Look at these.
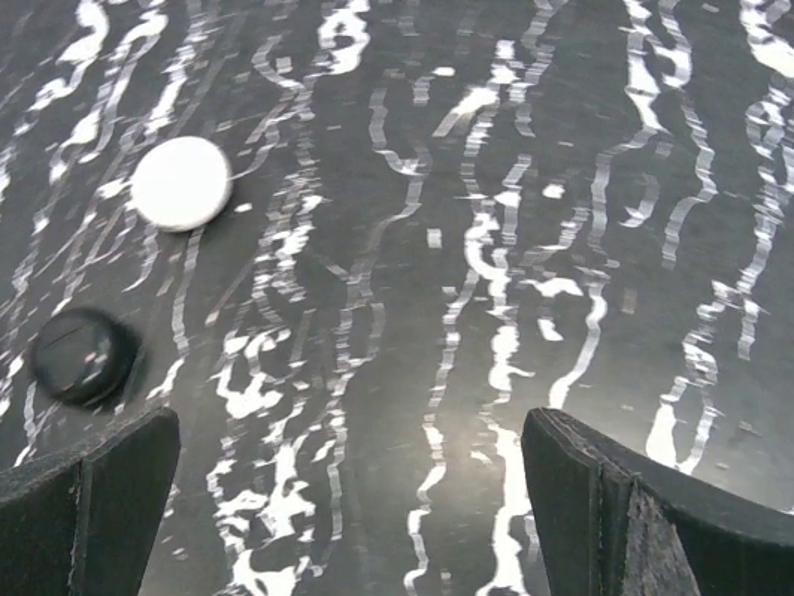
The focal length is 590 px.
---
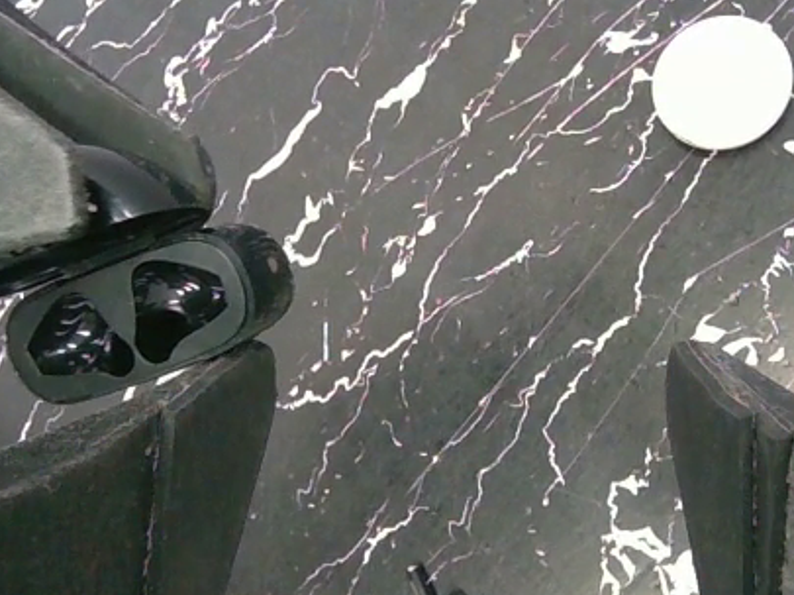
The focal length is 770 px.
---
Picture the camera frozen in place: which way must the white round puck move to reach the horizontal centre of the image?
left
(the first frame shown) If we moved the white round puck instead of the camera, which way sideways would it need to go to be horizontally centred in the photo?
right
